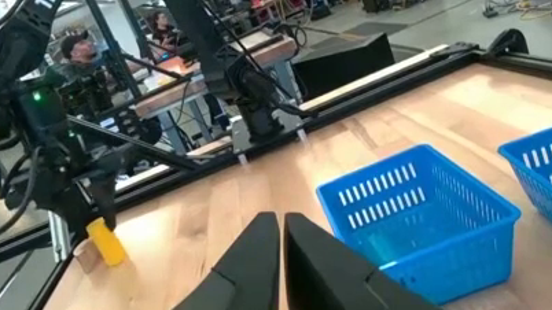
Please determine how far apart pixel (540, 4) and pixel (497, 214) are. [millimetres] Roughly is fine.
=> 3910
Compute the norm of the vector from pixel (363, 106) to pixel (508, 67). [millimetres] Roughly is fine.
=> 229
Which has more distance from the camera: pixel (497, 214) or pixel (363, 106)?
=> pixel (363, 106)
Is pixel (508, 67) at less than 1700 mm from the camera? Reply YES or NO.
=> YES.
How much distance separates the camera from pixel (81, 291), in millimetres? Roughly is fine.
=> 554
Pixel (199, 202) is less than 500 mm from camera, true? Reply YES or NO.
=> NO.
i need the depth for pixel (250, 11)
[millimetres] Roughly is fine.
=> 4116
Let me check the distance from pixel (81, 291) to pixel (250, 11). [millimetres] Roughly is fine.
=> 3865
